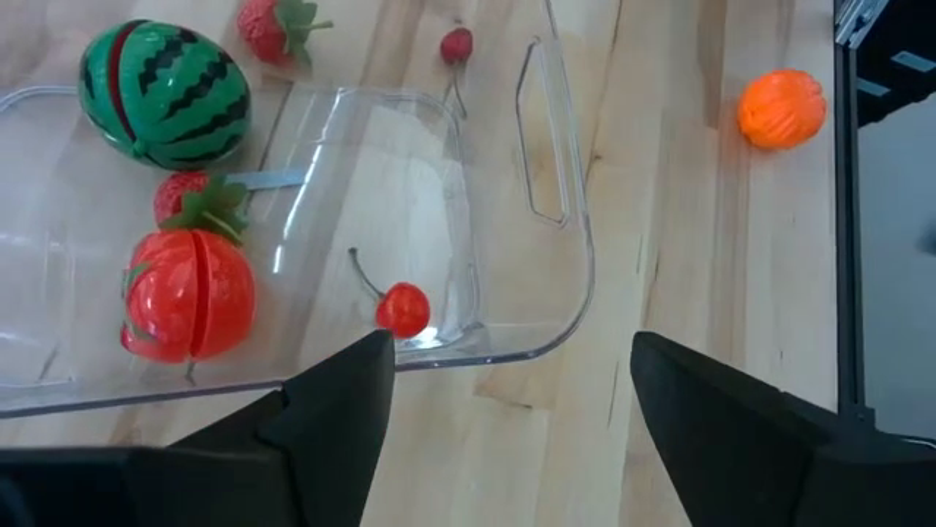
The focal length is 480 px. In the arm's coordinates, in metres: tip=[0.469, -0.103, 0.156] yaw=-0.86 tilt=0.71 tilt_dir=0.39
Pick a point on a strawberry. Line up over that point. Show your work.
Strawberry: at (180, 193)
Where the gripper would land: (421, 388)
Error right in the picture: about -0.112 m
Error up in the picture: about 0.075 m
Picture right, in the arm's axes = (cos(yaw), sin(yaw)) = (cos(-0.86), sin(-0.86)) = (0.652, -0.758)
Picture up, in the arm's axes = (-sin(yaw), cos(yaw)) = (0.758, 0.652)
Move = error right * picture right + error up * picture up = -0.112 * (0.652, -0.758) + 0.075 * (0.758, 0.652) = (-0.016, 0.134) m
Goal = tip + move = (0.469, -0.103) + (-0.016, 0.134) = (0.453, 0.031) m
Length of the move = sqrt((-0.016)^2 + 0.134^2) = 0.135 m
Already lined up (within 0.02 m)? 0.135 >= 0.02, so no
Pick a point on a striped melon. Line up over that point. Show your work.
Striped melon: at (163, 90)
Where the gripper would land: (421, 388)
Error right in the picture: about -0.115 m
Error up in the picture: about 0.106 m
Picture right, in the arm's axes = (cos(yaw), sin(yaw)) = (cos(-0.86), sin(-0.86)) = (0.652, -0.758)
Picture up, in the arm's axes = (-sin(yaw), cos(yaw)) = (0.758, 0.652)
Move = error right * picture right + error up * picture up = -0.115 * (0.652, -0.758) + 0.106 * (0.758, 0.652) = (0.005, 0.156) m
Goal = tip + move = (0.469, -0.103) + (0.005, 0.156) = (0.474, 0.053) m
Length of the move = sqrt(0.005^2 + 0.156^2) = 0.156 m
Already lined up (within 0.02 m)? 0.156 >= 0.02, so no
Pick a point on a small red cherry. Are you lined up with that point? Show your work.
Small red cherry: at (402, 309)
Where the gripper would land: (421, 388)
Error right in the picture: about -0.014 m
Error up in the picture: about 0.034 m
Picture right, in the arm's axes = (cos(yaw), sin(yaw)) = (cos(-0.86), sin(-0.86)) = (0.652, -0.758)
Picture up, in the arm's axes = (-sin(yaw), cos(yaw)) = (0.758, 0.652)
Move = error right * picture right + error up * picture up = -0.014 * (0.652, -0.758) + 0.034 * (0.758, 0.652) = (0.017, 0.033) m
Goal = tip + move = (0.469, -0.103) + (0.017, 0.033) = (0.486, -0.070) m
Length of the move = sqrt(0.017^2 + 0.033^2) = 0.037 m
Lined up (within 0.02 m)? 0.037 >= 0.02, so no
